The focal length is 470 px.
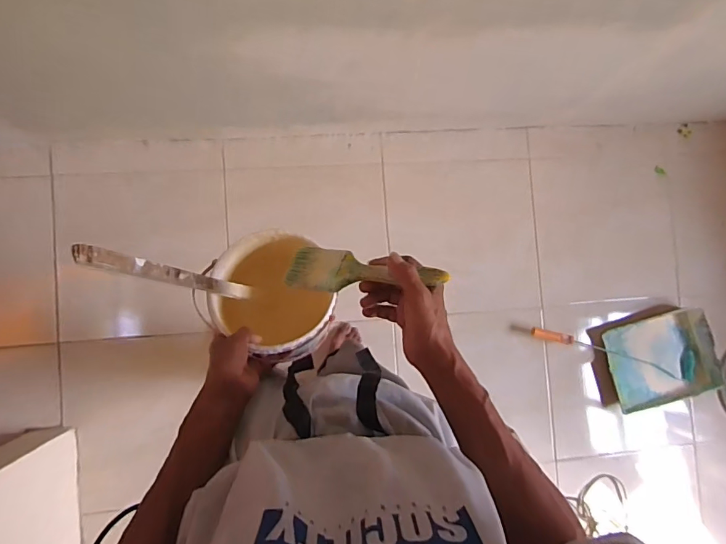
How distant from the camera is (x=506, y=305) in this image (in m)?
1.647

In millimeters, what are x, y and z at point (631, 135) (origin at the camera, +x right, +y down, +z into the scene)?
(936, -476, 1627)

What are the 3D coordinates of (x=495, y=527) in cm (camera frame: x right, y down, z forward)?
(8.5, 16.4, 29.9)

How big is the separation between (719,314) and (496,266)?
72.7cm

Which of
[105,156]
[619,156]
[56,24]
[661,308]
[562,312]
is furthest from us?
[562,312]

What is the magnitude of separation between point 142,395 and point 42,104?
0.872 m

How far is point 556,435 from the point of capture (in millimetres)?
1527

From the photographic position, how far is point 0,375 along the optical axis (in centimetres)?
157.3

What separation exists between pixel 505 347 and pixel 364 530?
1.443 meters

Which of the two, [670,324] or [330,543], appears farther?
[670,324]

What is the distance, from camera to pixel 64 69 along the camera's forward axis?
1.170 m

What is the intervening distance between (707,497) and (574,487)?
44.2 centimetres

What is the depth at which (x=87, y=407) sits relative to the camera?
1396mm

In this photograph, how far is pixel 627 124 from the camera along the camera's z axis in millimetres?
1610

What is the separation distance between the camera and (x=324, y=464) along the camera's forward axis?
1.294 feet

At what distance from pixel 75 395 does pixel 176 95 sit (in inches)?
36.37

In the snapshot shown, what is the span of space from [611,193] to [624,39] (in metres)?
0.742

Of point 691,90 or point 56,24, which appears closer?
point 56,24

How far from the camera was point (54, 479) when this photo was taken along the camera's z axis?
1271mm

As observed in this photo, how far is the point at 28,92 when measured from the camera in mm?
1210

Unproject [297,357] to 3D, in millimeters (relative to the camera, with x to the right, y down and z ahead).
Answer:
(-91, 120, 654)

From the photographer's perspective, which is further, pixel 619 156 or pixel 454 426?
pixel 619 156

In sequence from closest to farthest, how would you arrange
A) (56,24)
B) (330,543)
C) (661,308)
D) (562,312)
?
1. (330,543)
2. (56,24)
3. (661,308)
4. (562,312)
